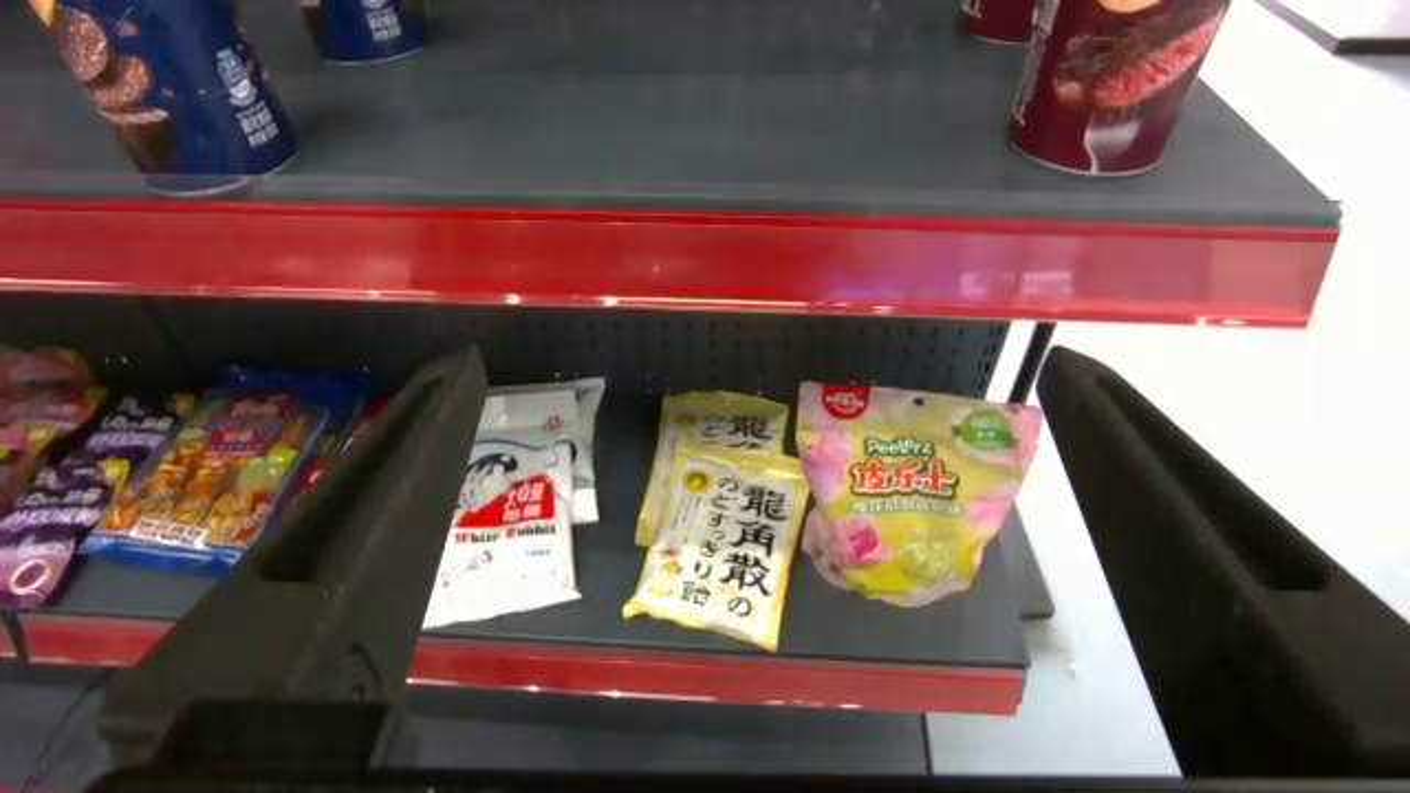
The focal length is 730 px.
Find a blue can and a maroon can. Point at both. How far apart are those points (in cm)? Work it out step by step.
Blue can: pixel (177, 89), depth ≈ 27.5 cm
Maroon can: pixel (1113, 78), depth ≈ 28.3 cm
Gap across the image ≈ 36.1 cm
Depth gap = 28.3 − 27.5 = 0.8 cm
Distance = √(gap across the image² + depth gap²) = √(36.1² + 0.8²) = 36.1 cm
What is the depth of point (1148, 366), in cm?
153.5
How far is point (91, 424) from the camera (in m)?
0.802
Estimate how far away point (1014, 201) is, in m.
0.289
